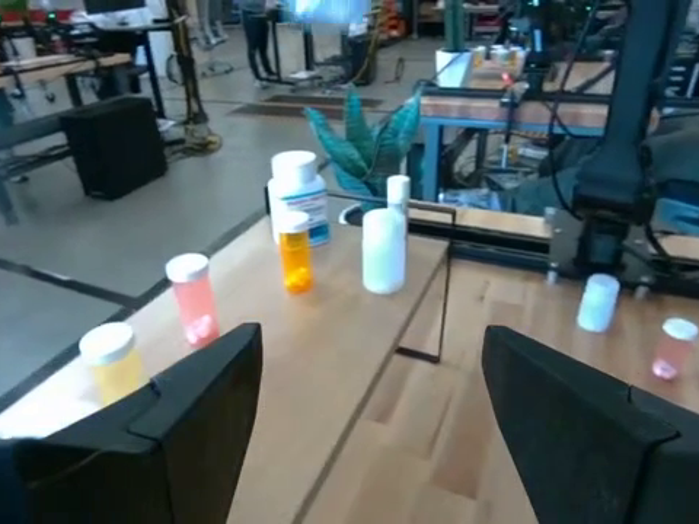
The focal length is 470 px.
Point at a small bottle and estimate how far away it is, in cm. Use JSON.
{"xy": [188, 267], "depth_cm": 30.9}
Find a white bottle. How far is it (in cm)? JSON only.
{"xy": [296, 184], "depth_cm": 41.8}
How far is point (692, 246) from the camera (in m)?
0.676
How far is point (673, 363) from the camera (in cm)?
47.1
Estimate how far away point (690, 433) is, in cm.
6.1
